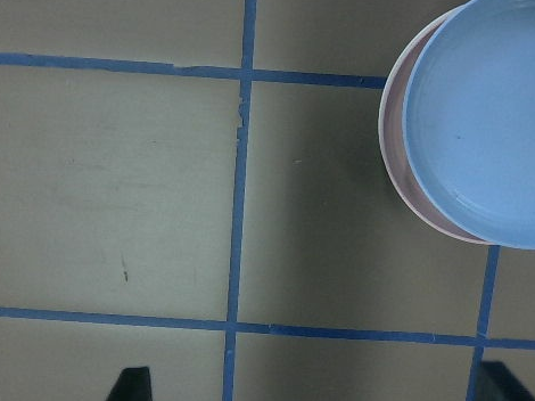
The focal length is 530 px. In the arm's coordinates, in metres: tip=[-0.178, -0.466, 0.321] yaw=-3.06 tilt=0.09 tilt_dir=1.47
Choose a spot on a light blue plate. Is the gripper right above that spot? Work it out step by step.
Light blue plate: at (517, 116)
Going straight down, the gripper lands at: (287, 180)
Gap right in the image ≈ 0.180 m
Gap up in the image ≈ 0.061 m
Image right, in the arm's axes = (cos(yaw), sin(yaw)) = (cos(-3.06), sin(-3.06)) = (-0.997, -0.082)
Image up, in the arm's axes = (-sin(yaw), cos(yaw)) = (0.082, -0.997)
Move = gap right * image right + gap up * image up = 0.180 * (-0.997, -0.082) + 0.061 * (0.082, -0.997) = (-0.174, -0.076) m
New position = tip + move = (-0.178, -0.466) + (-0.174, -0.076) = (-0.352, -0.542) m
Distance to move = sqrt((-0.174)^2 + (-0.076)^2) = 0.190 m
Lined up (within 0.02 m)? 0.190 >= 0.02, so no
